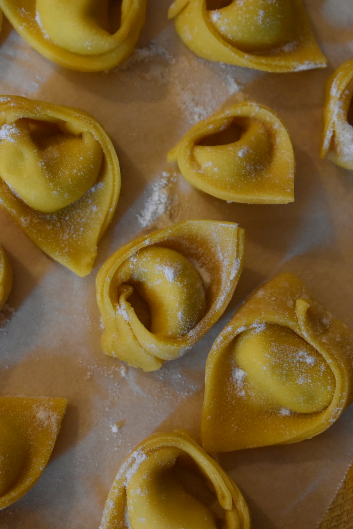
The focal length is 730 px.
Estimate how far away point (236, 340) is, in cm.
18.0
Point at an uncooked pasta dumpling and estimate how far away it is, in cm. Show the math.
Pixel: (168, 290)
Endpoints: (105, 352), (235, 224)
Size in the image = √((235 - 105)² + (352 - 224)²) = 182 px
Physical size ≈ 4.4 cm
Depth = focal length × physical size / size in the image = 730 × 4.4 / 182 = 17.6 cm
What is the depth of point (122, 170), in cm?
18.5
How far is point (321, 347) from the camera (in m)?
0.174
